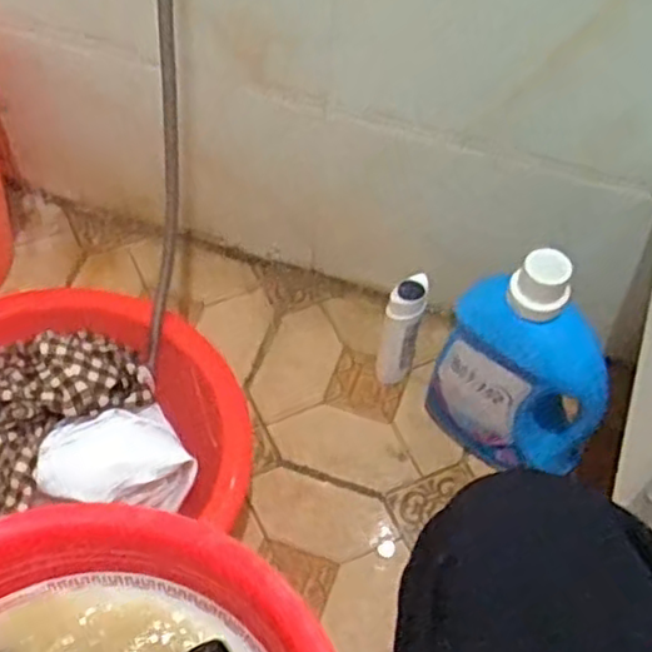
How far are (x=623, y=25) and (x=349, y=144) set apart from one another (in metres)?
0.337

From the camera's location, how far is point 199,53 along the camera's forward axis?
1.014 metres

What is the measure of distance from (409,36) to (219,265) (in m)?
0.423

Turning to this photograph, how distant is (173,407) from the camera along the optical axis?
38.82 inches

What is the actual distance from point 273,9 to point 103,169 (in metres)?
0.379

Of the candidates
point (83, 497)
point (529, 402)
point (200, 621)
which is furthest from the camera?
point (529, 402)

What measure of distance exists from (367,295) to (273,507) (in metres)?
0.330

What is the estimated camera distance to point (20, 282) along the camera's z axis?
1.218 metres

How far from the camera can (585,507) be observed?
458mm

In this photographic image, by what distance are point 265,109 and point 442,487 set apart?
0.499m

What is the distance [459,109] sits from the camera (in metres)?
0.960

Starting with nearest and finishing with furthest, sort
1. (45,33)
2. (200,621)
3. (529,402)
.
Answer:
(200,621) < (529,402) < (45,33)

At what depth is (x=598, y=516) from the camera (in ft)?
1.499

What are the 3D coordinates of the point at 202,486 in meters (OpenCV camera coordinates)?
(-0.134, 0.173, 0.900)

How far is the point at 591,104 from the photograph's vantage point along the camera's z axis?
88.2 centimetres

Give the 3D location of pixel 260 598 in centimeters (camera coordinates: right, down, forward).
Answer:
(-4.4, 18.5, 55.8)

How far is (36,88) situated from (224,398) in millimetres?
508

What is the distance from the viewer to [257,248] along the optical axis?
121.4 centimetres

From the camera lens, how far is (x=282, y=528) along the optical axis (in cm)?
100.4

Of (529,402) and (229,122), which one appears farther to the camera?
(229,122)

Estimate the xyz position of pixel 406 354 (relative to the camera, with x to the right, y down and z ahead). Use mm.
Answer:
(99, 39, 1081)

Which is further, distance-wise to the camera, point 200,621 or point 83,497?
point 83,497
